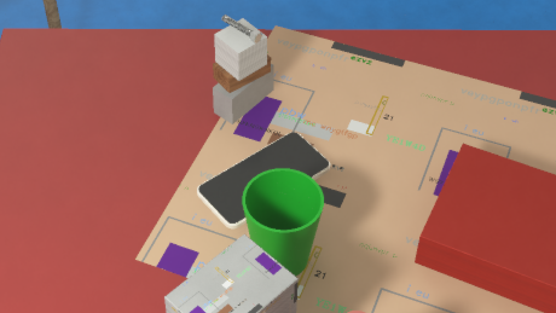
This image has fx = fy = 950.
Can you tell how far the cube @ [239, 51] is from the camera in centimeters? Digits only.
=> 106.5
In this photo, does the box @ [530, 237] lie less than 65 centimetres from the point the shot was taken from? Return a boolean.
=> False
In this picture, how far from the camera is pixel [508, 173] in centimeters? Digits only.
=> 103.4
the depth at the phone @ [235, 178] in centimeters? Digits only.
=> 107.5
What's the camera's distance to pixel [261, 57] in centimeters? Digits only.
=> 109.8
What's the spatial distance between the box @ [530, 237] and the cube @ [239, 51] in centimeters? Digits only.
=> 36.8
